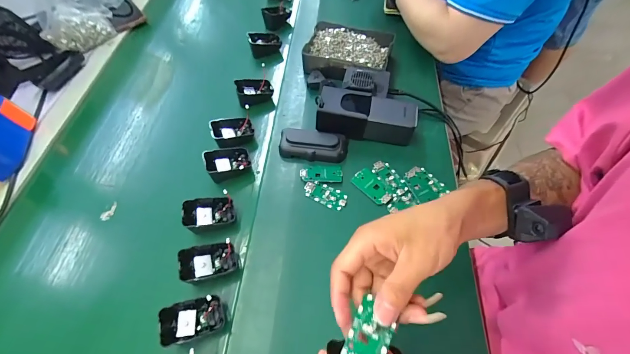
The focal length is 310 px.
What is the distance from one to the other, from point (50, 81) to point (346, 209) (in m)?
0.68

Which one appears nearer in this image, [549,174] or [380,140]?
[549,174]

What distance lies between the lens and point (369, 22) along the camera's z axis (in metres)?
0.79

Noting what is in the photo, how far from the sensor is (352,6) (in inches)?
30.57

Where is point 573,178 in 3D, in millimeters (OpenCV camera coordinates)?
(283, 2, 335)

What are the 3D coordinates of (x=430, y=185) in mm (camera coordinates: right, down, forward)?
(174, 13, 462)

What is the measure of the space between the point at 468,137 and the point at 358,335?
73.6cm

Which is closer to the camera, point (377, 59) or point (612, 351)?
point (612, 351)

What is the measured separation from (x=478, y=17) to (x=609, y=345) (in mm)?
507

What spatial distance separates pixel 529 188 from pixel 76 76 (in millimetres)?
854

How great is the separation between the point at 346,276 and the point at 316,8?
69.2 centimetres

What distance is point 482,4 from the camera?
0.50 metres

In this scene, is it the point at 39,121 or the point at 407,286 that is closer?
the point at 407,286

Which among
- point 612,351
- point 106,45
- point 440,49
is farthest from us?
point 106,45

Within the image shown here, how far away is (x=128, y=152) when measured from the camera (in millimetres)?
519

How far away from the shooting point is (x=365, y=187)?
46.3 cm

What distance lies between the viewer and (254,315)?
0.37m

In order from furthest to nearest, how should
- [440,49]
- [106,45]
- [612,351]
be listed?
[106,45] → [440,49] → [612,351]

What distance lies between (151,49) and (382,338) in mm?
847

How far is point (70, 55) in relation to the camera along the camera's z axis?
667 mm

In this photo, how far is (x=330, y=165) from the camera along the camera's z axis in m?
0.49

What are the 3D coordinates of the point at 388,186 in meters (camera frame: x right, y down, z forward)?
(0.110, 0.015, 0.460)

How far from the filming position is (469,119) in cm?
76.1
